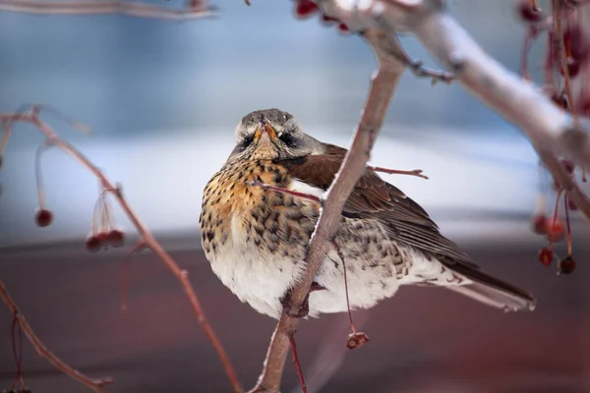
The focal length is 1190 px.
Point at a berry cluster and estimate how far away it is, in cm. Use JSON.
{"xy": [557, 228], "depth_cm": 65.4}
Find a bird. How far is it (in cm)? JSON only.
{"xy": [358, 244], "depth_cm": 68.1}
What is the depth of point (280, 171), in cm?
66.1
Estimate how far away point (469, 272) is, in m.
0.693
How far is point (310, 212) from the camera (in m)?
0.675
